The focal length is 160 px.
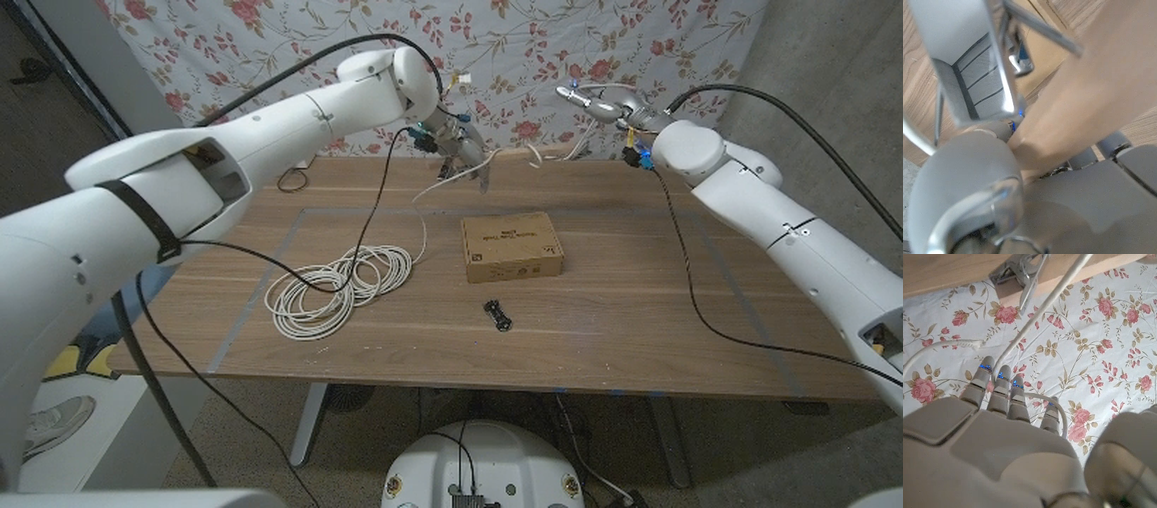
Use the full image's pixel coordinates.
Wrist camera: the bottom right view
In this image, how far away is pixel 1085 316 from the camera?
0.51 meters

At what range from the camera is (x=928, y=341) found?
0.39 metres

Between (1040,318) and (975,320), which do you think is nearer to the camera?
(975,320)

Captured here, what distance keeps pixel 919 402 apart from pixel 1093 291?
23.19 inches

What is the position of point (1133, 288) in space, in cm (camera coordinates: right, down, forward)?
(36.3, -29.9, 56.6)

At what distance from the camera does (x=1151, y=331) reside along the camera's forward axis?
0.57m

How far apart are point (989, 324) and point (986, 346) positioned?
0.192 feet

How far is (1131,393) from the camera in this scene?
0.53 metres

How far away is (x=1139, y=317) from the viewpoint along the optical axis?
563 mm

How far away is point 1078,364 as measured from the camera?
489 mm

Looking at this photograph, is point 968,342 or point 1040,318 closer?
point 968,342

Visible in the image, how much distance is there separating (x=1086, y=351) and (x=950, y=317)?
0.40 m

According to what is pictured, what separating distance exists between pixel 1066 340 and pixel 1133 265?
382 mm

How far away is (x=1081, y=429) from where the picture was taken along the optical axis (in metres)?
0.47

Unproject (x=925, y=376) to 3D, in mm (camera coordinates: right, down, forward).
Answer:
(-260, -10, 382)

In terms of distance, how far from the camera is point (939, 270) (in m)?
0.34

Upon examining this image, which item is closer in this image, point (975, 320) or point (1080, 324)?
point (975, 320)
